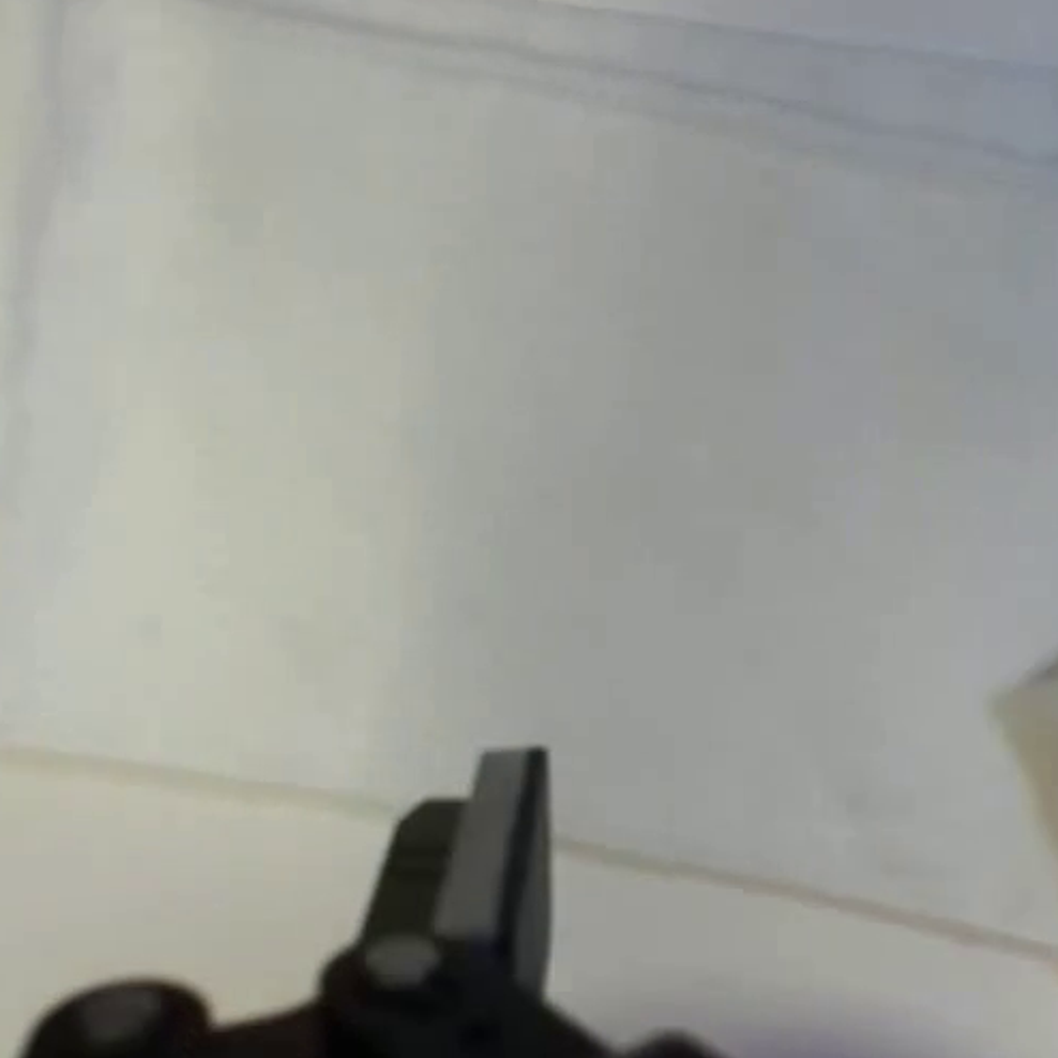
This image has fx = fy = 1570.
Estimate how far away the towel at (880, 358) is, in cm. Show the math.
True size ~ 15.9 cm
Edge pixels: (815, 891), (918, 53)
Size in the image = sqrt((918 - 815)**2 + (891 - 53)**2) = 844 px
Depth = focal length * true size / size in the image = 1570 * 15.9 / 844 = 29.6 cm
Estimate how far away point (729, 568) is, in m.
0.30
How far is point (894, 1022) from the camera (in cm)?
32.6
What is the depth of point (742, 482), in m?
0.29
